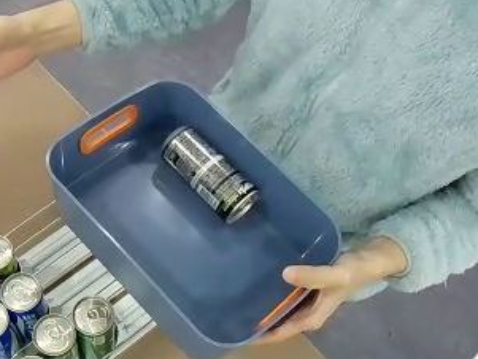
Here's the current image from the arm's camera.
I'm about to grab the Pepsi can seen at (23, 296). How wide is it, in cm? Answer: 4.7 cm
Find the distance between the Pepsi can seen at (23, 296) and the camera. I need it in cm. Answer: 66.6 cm
How long is the Pepsi can seen at (23, 296) please, in cm? Answer: 6.6 cm
Camera distance of the blue bin, in cm? Answer: 62.1 cm
